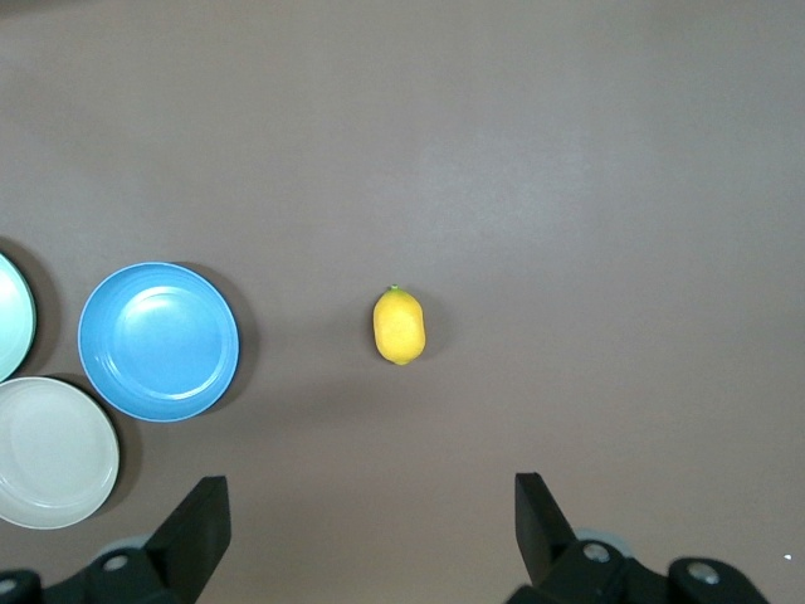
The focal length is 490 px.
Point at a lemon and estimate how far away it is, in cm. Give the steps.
Position in the image: (399, 325)
Edges: (399, 287), (399, 365)
Size in pixels = 365 − 287 = 78 px
True size ≈ 9.1 cm
Depth = focal length × true size / size in pixels = 490 × 9.1 / 78 = 57.2 cm
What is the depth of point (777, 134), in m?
0.579
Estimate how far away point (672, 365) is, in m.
0.612
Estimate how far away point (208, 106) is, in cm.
59.6
